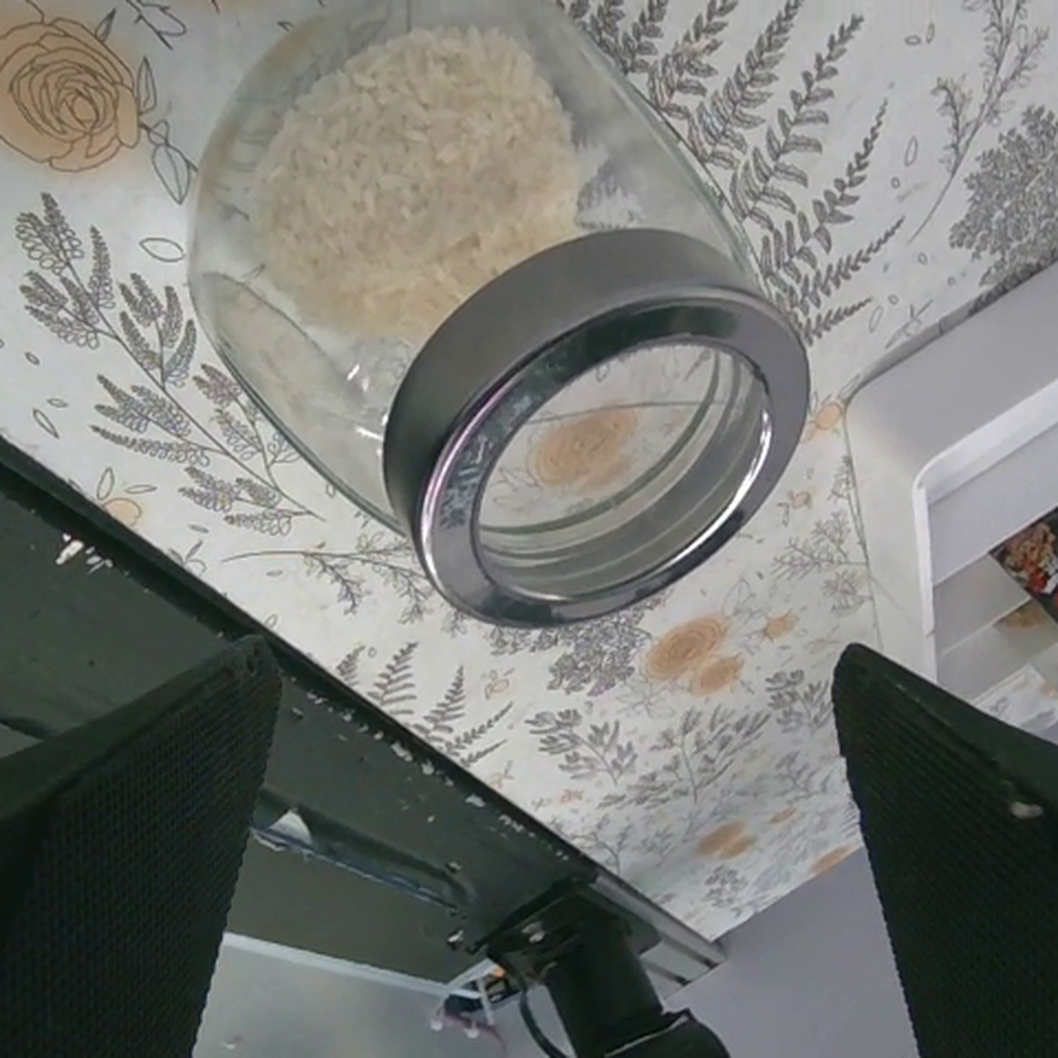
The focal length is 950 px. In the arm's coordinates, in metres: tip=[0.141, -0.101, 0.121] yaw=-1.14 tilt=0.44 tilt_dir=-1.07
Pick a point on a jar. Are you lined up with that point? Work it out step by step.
Jar: pixel (499, 329)
Spot straight below the gripper: (524, 599)
Gap right in the picture: about 0.002 m
Gap up in the picture: about 0.049 m
Picture right, in the arm's axes = (cos(yaw), sin(yaw)) = (cos(-1.14), sin(-1.14)) = (0.418, -0.909)
Picture up, in the arm's axes = (-sin(yaw), cos(yaw)) = (0.909, 0.418)
Move = gap right * picture right + gap up * picture up = 0.002 * (0.418, -0.909) + 0.049 * (0.909, 0.418) = (0.045, 0.019) m
Target = tip + move = (0.141, -0.101) + (0.045, 0.019) = (0.186, -0.082) m
Length of the move = sqrt(0.045^2 + 0.019^2) = 0.049 m
Lined up (within 0.02 m)? 0.049 >= 0.02, so no
